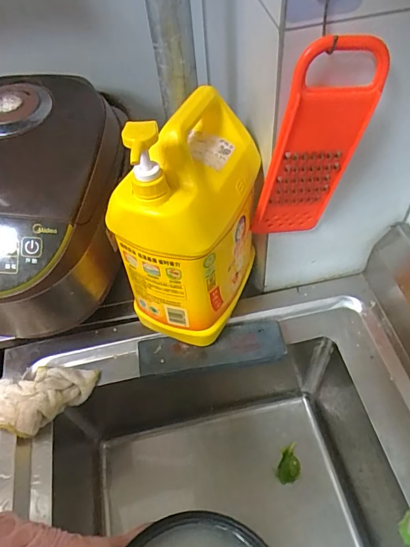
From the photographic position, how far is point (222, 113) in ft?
1.553

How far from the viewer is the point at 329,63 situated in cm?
39.7

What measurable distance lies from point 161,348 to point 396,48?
445mm

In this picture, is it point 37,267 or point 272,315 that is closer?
point 37,267

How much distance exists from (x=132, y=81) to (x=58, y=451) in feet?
2.582

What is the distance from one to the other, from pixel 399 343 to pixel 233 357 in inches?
9.60

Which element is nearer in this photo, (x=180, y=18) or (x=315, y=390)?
(x=180, y=18)

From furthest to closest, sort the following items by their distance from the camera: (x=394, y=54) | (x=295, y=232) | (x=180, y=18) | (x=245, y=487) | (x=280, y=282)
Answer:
(x=245, y=487) → (x=280, y=282) → (x=295, y=232) → (x=180, y=18) → (x=394, y=54)

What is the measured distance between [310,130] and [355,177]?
136 mm

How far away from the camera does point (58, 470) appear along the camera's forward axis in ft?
2.573

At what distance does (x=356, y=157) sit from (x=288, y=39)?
18.0 cm

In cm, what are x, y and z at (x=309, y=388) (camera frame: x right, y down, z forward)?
(19.4, 21.5, 77.9)

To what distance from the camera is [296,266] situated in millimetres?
635

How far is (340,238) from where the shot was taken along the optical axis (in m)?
0.604

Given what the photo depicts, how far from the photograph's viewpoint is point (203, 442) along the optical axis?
766 millimetres

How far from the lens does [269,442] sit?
76.5 centimetres

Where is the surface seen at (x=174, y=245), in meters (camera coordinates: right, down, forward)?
(-0.031, -0.028, 0.420)

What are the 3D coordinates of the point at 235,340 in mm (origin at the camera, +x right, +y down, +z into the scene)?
(43, 94, 585)

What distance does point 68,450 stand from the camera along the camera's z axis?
787 millimetres

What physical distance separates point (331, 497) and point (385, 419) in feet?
0.792

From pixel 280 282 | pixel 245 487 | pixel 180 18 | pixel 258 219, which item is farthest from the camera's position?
pixel 245 487

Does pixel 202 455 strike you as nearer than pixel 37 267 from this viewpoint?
No

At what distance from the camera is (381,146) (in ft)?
1.609
